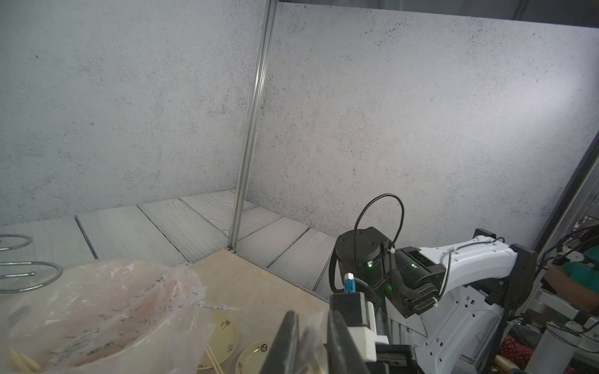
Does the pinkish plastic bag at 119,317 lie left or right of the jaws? left
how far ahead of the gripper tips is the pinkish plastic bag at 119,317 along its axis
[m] around 0.154 m
